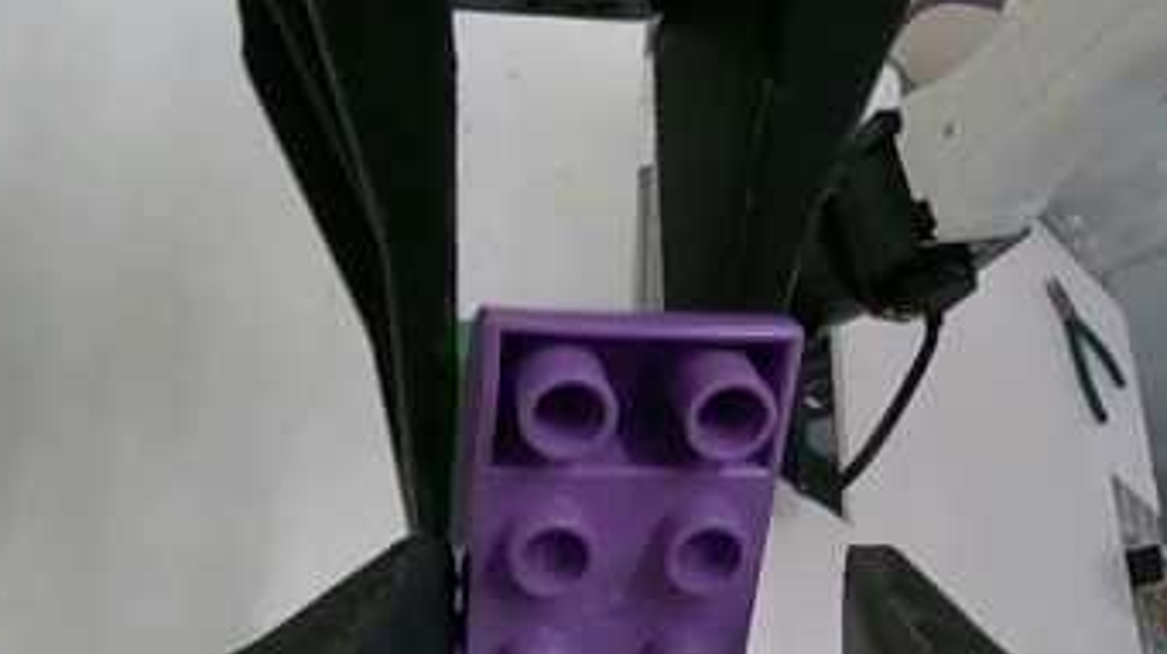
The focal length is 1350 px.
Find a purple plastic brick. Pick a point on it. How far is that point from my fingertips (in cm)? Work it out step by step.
Where the fingertips would meet: pixel (644, 572), depth: about 14.9 cm
Purple plastic brick: pixel (624, 439), depth: about 13.8 cm
Ahead = object depth - fingertip depth = 13.8 - 14.9 = -1.1 cm
Right of the fingertips: about -0.2 cm
Down from the fingertips: about -1.5 cm
Distance = sqrt(ahead^2 + right^2 + down^2) = sqrt((-1.1)^2 + (-0.2)^2 + (-1.5)^2) = 1.9 cm
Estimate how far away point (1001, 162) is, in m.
0.546
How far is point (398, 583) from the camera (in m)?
0.127
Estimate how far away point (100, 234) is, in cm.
41.4
